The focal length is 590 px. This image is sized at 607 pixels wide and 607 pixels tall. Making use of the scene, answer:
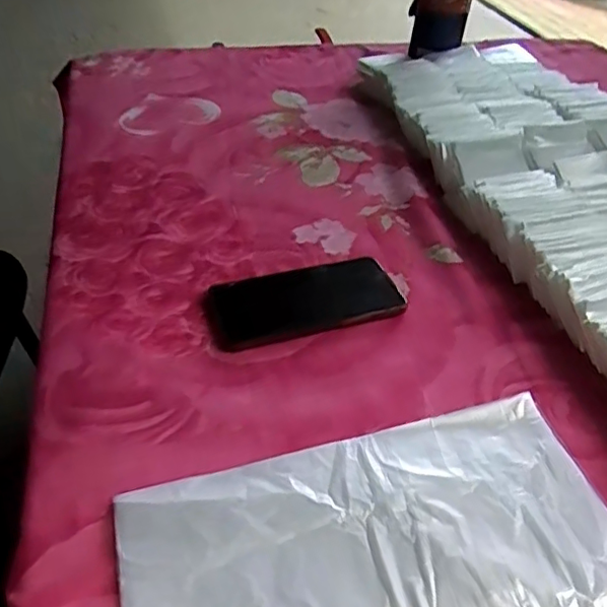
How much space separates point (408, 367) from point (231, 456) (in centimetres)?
16.0

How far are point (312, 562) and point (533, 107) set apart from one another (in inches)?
22.83

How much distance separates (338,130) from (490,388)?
0.390m

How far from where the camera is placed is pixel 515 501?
380 mm

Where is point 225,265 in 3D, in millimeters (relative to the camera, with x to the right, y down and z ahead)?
(-72, -35, 547)

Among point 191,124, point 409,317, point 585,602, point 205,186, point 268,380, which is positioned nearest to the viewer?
point 585,602

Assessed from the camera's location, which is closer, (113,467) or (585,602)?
(585,602)

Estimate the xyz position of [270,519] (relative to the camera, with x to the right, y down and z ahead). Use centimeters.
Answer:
(-2.1, 13.5, 36.8)

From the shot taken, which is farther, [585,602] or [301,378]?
[301,378]

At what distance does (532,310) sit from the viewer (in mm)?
520

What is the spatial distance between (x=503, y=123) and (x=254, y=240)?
0.323m

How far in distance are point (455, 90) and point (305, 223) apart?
29.4 centimetres

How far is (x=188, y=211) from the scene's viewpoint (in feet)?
1.966

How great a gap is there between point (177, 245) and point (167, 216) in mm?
50

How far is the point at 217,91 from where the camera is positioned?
0.763 metres

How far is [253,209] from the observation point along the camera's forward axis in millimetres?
608

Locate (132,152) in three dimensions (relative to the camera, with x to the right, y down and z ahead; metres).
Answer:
(-0.193, -0.170, 0.662)

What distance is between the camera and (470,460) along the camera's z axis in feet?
1.334

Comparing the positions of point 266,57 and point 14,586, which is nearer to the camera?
point 14,586

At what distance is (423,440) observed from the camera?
0.414 m

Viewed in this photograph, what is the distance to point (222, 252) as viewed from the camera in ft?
1.825

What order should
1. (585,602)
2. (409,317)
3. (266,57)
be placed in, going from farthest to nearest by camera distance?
(266,57)
(409,317)
(585,602)

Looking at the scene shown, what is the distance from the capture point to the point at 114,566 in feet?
1.130
